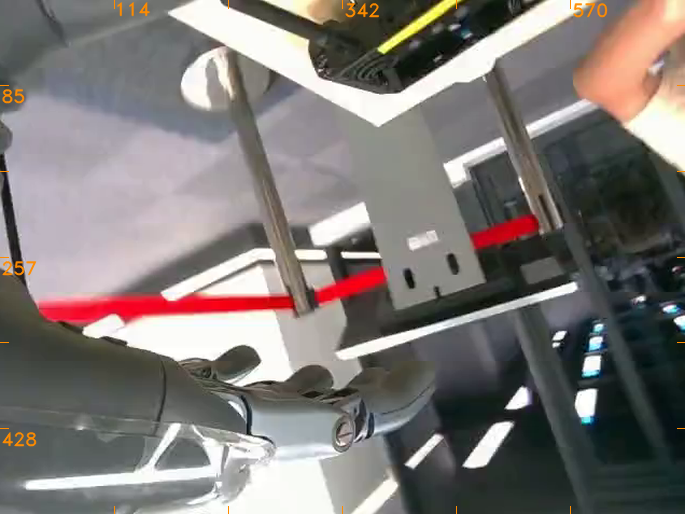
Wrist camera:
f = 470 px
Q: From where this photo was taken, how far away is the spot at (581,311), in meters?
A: 3.30 m
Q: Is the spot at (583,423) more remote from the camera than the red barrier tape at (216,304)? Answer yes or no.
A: Yes
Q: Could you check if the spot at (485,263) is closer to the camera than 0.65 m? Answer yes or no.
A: No
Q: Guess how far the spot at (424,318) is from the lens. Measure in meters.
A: 1.03 m
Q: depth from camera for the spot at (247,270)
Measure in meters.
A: 3.46 m
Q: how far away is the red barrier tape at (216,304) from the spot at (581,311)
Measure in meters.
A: 2.90 m
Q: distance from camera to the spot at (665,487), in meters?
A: 2.90 m
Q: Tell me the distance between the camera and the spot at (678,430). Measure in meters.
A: 2.97 m
